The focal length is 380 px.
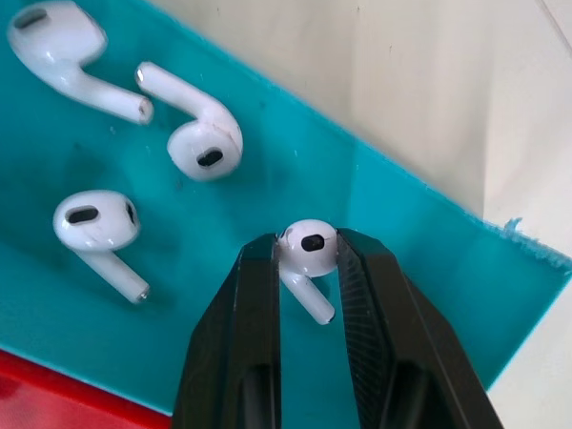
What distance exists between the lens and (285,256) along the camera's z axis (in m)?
0.103

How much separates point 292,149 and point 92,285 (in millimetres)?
68

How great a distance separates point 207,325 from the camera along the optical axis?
0.066m

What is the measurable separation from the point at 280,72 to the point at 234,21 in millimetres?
18

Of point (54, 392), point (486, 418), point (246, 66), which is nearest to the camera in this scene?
point (486, 418)

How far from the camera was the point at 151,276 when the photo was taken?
10.8cm

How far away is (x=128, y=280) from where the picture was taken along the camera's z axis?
0.102 m

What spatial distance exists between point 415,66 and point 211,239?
0.263 feet

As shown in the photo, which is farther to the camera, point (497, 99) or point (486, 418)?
point (497, 99)

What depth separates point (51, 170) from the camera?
98mm

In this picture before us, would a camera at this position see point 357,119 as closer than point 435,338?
No

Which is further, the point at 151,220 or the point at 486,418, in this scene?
the point at 151,220

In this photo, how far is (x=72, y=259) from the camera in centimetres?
10.2

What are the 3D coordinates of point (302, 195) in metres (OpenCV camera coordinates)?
(0.005, -0.006, 0.111)

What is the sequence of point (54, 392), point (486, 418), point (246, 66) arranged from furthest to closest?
point (246, 66) → point (54, 392) → point (486, 418)

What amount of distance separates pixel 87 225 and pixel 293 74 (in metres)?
0.067

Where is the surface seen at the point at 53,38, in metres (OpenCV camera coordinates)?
(-0.050, -0.038, 0.080)

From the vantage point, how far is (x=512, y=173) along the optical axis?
0.125m

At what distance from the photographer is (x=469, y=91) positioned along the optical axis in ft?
0.381

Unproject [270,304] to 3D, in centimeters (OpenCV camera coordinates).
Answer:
(-0.3, 1.6, 6.6)

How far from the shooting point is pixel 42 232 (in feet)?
0.328
